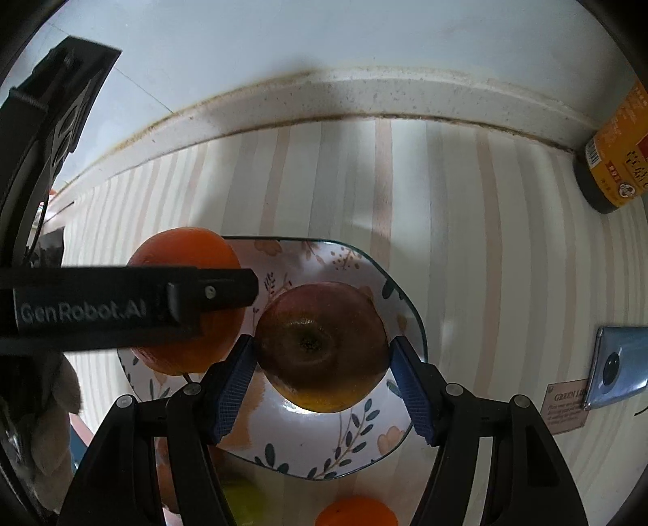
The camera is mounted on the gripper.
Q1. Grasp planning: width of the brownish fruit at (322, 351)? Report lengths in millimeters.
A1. 56 millimetres

